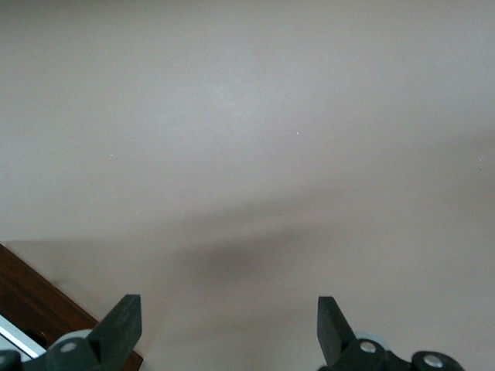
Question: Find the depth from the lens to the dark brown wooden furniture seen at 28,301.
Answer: Approx. 522 millimetres.

